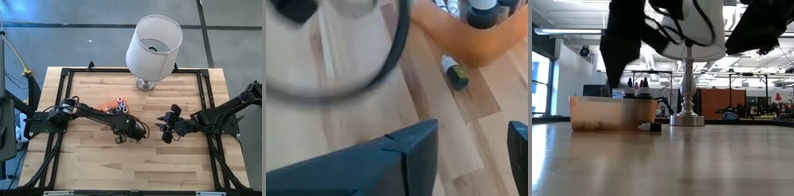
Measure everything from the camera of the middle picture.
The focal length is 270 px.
Give an estimate of the distance between the surface at (280, 163) and the surface at (325, 24).
20.3 cm
Of the surface at (325, 24) and the surface at (412, 51), which one is farther from the camera?
The surface at (325, 24)
What depth does the camera see the surface at (418, 3) at?
35.1 cm
In this picture, how far from the camera is the surface at (428, 35)?
36.5 cm
distance camera the surface at (280, 163)
30.2 cm
